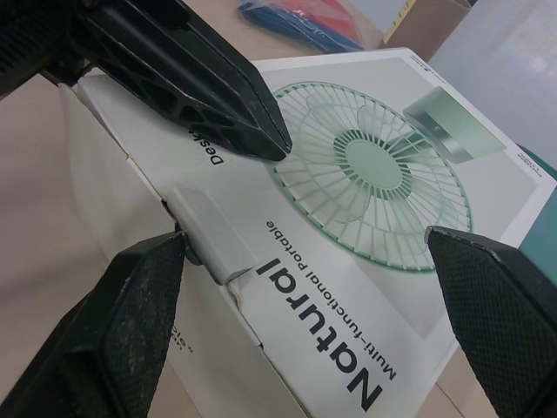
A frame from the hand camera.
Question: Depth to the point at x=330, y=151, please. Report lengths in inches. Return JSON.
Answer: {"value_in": 6}

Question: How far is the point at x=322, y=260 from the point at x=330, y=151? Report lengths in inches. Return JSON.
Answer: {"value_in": 2}

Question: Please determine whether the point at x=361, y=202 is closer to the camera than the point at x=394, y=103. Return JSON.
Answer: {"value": true}

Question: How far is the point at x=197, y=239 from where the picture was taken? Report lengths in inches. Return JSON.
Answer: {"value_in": 4}

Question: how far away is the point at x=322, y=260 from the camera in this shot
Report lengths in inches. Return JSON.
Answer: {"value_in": 4}

